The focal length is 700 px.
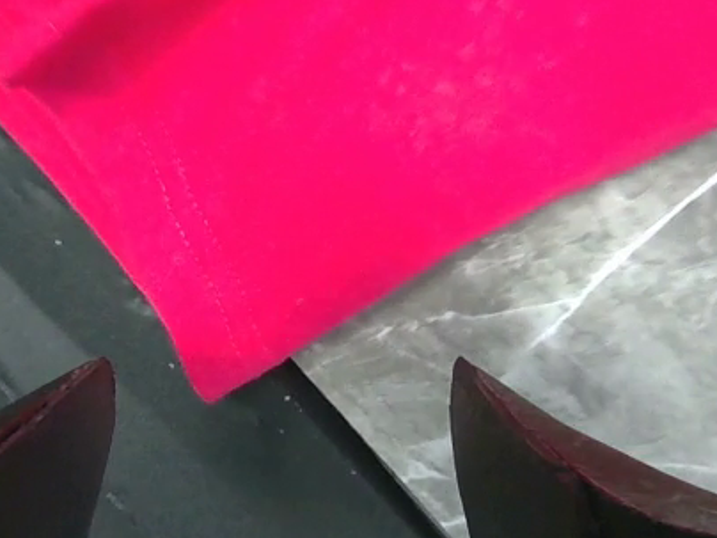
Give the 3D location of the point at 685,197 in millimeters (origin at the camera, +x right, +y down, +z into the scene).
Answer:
(75, -16, 168)

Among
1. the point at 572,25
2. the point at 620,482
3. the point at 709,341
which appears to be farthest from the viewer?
the point at 709,341

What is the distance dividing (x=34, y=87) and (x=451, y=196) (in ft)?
0.321

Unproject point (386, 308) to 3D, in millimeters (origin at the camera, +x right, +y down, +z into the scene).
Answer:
(7, 10, 180)

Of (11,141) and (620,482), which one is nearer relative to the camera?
(620,482)

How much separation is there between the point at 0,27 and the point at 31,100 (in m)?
0.017

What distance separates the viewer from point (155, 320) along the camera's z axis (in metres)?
0.182

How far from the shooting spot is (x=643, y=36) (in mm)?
153

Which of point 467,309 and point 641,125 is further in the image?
point 467,309

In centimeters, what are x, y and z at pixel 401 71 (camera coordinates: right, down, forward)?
(0.9, -4.3, 15.6)

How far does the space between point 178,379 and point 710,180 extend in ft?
0.461

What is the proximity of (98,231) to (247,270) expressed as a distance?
41mm

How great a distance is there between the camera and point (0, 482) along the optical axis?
0.297ft

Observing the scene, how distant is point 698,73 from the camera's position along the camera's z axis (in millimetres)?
155

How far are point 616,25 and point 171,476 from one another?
16.0 cm

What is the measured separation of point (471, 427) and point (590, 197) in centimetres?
6.9

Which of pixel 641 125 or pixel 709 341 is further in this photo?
pixel 709 341

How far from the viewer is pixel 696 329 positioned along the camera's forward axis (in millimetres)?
177

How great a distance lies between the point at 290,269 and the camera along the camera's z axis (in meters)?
0.165

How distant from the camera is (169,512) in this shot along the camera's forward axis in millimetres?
197

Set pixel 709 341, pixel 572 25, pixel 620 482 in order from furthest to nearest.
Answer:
pixel 709 341, pixel 572 25, pixel 620 482

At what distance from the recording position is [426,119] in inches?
6.19

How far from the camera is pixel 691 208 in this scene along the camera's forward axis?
6.63 inches
